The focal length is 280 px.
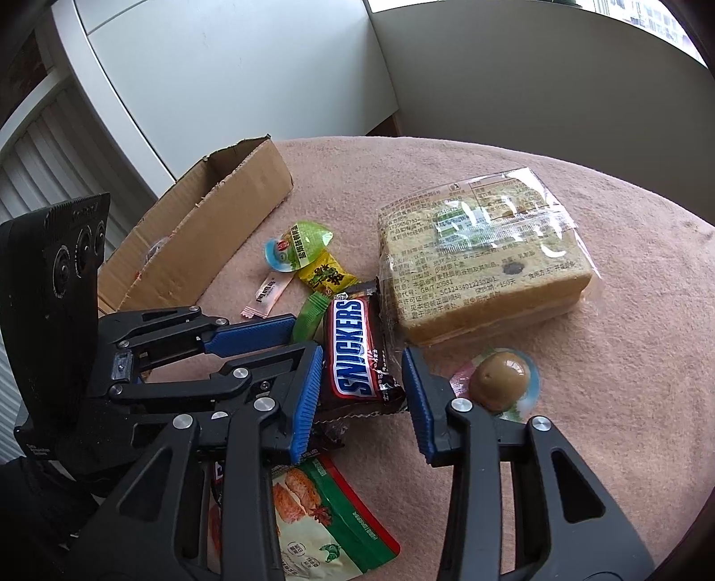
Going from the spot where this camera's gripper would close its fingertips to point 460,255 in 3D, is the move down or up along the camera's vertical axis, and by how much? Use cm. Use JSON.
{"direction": "up", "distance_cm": 4.9}

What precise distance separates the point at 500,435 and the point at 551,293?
0.261 ft

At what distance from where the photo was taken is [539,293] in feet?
0.36

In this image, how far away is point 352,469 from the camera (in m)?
0.11

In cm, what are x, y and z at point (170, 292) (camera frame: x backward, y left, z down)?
(-18.9, 15.7, 0.9)

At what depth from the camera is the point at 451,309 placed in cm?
11.7

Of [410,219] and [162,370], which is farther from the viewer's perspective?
[162,370]

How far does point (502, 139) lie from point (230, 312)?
739mm

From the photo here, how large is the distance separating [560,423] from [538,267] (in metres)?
0.08

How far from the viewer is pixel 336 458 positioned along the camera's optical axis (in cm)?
11.5

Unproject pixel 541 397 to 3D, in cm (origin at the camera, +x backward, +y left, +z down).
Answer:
(-10.3, -8.8, 5.6)

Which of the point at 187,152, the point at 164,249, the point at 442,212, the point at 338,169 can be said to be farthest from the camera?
the point at 187,152

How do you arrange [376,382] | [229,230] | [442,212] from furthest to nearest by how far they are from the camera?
1. [229,230]
2. [442,212]
3. [376,382]

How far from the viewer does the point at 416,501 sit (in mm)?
92

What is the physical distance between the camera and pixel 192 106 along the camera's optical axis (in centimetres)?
31.0

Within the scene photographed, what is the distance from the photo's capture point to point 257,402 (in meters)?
0.08

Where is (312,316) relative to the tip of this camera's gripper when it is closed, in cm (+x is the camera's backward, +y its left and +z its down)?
(-1.9, 2.7, -1.8)

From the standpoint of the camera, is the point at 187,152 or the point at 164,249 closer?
the point at 164,249

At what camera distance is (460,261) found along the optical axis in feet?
0.41

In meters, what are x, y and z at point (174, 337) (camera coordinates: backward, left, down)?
(-0.127, 0.104, 0.031)

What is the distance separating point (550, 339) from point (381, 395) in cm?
9.4

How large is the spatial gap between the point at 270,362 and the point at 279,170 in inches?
8.17

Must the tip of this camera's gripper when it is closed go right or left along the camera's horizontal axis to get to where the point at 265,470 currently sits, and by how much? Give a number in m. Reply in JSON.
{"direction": "left", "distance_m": 0.025}

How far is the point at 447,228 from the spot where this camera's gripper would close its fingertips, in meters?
0.08

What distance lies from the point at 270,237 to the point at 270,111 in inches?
13.62

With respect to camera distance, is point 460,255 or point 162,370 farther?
point 162,370

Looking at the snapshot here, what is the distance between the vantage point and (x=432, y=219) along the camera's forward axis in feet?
0.46
